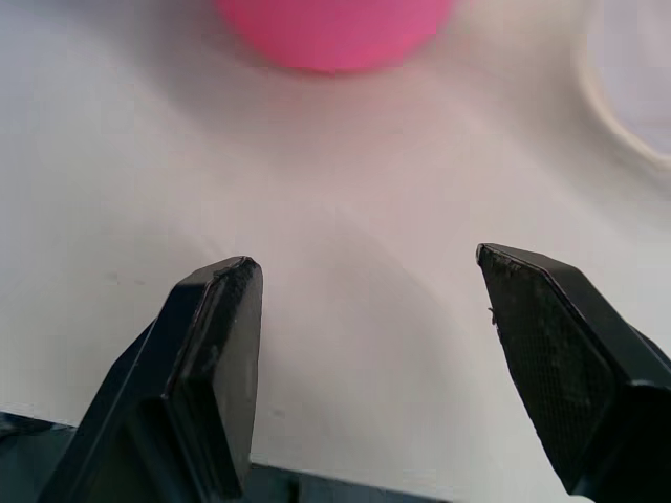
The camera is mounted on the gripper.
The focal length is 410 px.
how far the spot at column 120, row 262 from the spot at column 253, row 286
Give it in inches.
About 2.7 inches, straight-line.
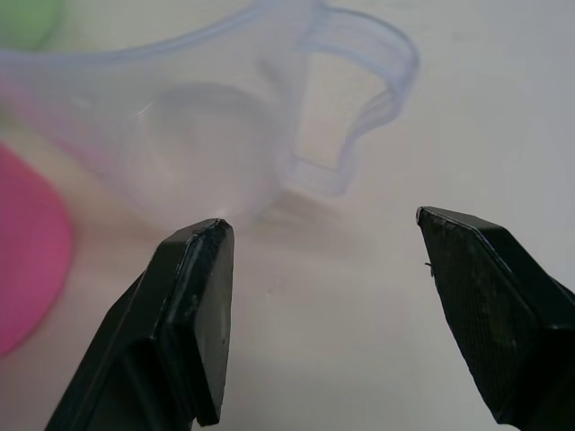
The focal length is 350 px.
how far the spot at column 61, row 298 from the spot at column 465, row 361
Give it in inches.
About 5.9 inches, straight-line.
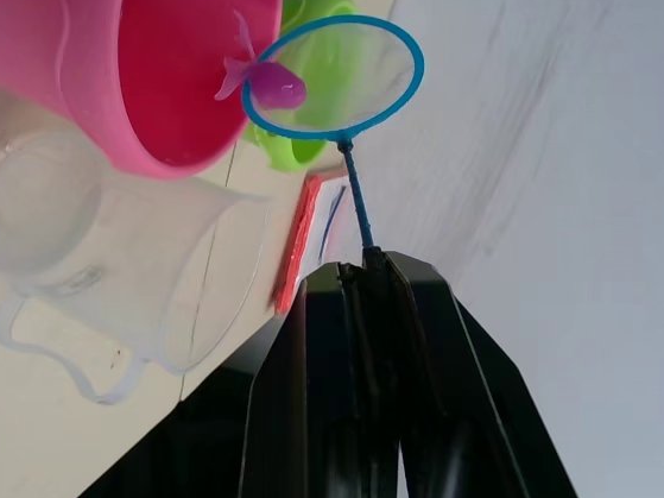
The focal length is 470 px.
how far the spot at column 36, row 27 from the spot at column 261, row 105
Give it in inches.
About 3.2 inches, straight-line.
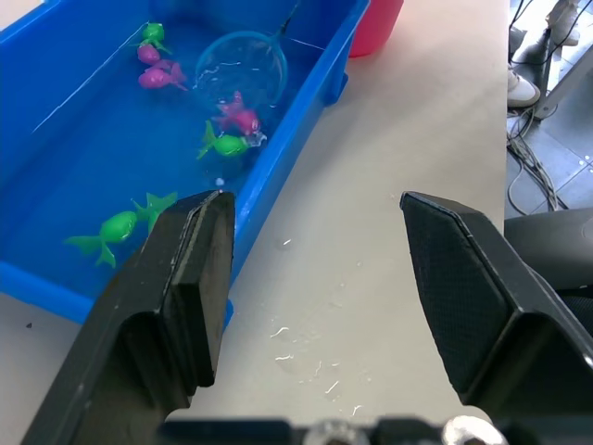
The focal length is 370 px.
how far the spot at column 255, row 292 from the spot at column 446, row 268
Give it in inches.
About 6.7 inches, straight-line.
